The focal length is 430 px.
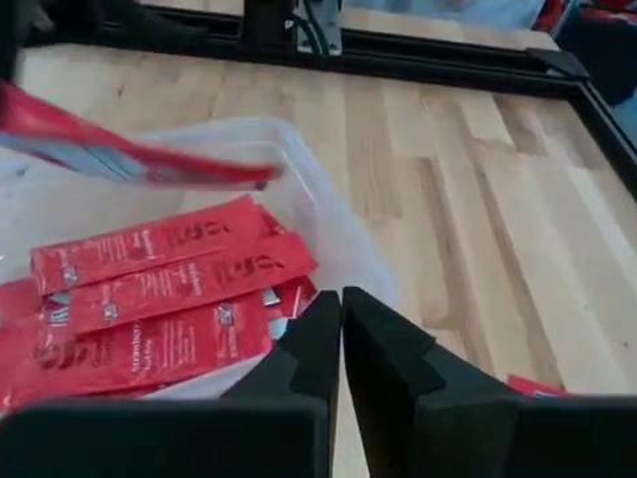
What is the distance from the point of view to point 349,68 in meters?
0.500

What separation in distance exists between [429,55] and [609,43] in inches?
103.54

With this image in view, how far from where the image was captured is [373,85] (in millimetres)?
499

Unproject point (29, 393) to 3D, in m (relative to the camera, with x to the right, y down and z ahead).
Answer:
(-0.150, 0.080, 0.216)

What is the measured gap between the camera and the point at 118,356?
0.764 ft

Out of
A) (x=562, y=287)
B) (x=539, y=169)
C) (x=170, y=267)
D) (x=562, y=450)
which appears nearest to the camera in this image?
(x=562, y=450)

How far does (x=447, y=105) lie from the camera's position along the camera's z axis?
1.614 feet

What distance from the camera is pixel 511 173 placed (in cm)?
42.6

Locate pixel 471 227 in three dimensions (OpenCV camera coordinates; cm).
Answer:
(12.9, -0.9, 36.9)

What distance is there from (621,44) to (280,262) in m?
3.044

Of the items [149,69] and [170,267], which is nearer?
[170,267]

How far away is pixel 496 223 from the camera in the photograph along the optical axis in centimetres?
37.6

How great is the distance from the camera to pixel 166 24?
488 millimetres

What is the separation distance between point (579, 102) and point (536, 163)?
145mm

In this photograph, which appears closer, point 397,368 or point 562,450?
point 562,450

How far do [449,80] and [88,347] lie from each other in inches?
18.38

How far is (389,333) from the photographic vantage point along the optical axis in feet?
0.260

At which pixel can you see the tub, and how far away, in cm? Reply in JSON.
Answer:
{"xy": [4, 210], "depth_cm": 31.2}
